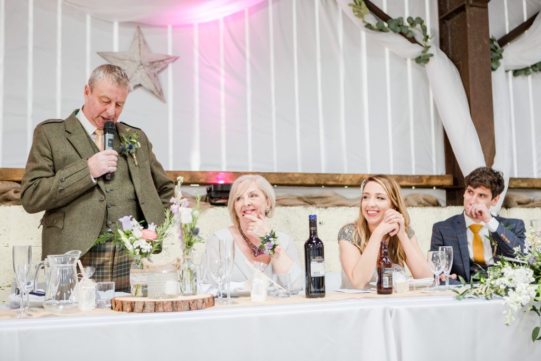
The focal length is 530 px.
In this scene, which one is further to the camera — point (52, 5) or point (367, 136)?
point (367, 136)

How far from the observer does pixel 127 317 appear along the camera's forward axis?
142 cm

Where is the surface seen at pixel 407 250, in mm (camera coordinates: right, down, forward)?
(630, 322, 2436)

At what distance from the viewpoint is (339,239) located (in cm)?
255

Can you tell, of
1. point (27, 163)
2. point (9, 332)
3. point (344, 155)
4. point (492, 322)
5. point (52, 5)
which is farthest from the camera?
point (344, 155)

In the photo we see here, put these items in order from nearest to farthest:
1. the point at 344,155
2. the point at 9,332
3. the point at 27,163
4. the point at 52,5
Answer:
the point at 9,332, the point at 27,163, the point at 52,5, the point at 344,155

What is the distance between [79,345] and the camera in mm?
1321

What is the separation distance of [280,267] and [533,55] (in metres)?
3.64

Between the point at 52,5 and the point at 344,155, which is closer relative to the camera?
the point at 52,5

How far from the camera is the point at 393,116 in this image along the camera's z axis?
4508 mm

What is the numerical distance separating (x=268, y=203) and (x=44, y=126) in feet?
3.59

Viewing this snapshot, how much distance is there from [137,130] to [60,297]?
4.14 ft

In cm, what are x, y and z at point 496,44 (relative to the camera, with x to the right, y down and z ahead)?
(195, -117, 455)

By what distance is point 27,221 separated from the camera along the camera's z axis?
3.39 metres

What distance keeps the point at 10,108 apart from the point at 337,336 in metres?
2.94

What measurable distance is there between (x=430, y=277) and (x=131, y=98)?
244 centimetres

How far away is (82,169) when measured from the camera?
2.20m

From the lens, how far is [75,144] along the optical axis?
2.37m

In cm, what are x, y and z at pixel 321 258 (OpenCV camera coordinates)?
(17, 27, 181)

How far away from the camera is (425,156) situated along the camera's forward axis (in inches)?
180

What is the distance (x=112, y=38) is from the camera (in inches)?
149

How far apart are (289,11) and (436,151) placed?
5.72 feet
